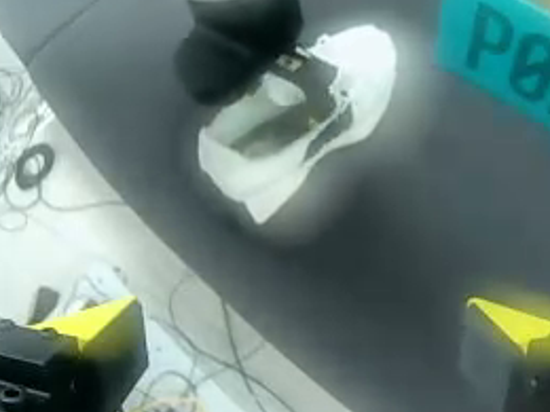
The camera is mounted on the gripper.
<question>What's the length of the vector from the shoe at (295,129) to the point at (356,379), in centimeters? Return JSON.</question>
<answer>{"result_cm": 25.6}</answer>
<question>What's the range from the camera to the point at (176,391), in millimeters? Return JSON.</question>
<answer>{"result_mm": 1051}</answer>
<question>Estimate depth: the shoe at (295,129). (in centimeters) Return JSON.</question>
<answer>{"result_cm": 44.6}</answer>
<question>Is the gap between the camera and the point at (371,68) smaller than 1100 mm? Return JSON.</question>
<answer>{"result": true}</answer>
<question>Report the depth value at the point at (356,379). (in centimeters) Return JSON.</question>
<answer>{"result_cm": 40.8}</answer>
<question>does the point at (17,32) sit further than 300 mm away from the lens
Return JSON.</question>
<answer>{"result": true}</answer>
